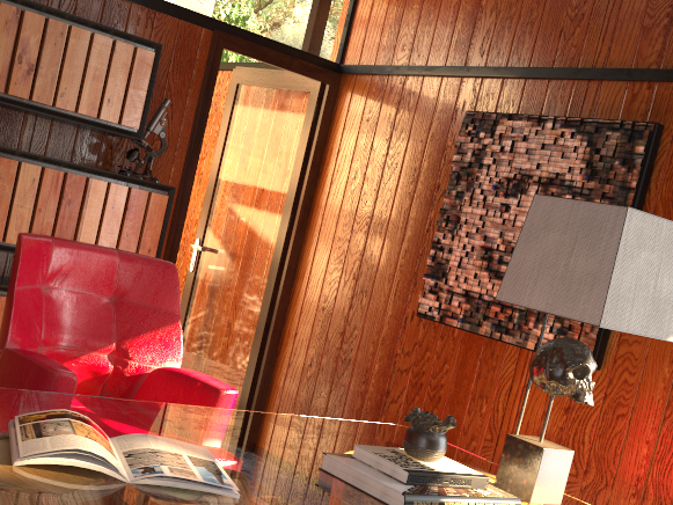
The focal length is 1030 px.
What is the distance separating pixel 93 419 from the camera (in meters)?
2.25

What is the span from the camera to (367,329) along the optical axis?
15.1ft

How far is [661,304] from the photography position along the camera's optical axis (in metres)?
2.45

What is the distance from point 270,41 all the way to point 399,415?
182cm

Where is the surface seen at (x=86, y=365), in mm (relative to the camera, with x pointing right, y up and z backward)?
(-801, -361, -3235)

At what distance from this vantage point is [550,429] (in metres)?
3.76

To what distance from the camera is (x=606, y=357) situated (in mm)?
3639

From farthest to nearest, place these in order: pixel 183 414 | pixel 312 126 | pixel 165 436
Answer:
1. pixel 312 126
2. pixel 183 414
3. pixel 165 436

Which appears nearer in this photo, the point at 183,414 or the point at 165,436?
the point at 165,436

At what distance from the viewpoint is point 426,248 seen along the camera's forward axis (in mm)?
4409

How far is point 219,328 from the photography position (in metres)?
5.32

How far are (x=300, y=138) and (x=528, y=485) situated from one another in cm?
293

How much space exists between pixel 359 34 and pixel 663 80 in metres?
1.76

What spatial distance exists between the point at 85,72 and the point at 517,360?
198cm

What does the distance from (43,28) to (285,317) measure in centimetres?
191

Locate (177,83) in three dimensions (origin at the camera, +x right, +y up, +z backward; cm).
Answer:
(-70, 74, -452)

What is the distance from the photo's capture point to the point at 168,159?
455cm

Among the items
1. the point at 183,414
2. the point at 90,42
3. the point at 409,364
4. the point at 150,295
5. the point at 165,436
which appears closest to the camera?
the point at 165,436

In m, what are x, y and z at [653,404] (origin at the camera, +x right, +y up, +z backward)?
(1.05, -0.51, -3.47)

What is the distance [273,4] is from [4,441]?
3.28 m

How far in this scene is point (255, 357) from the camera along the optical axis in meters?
5.11

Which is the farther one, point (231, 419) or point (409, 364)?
point (409, 364)

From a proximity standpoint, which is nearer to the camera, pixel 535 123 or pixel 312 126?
pixel 535 123
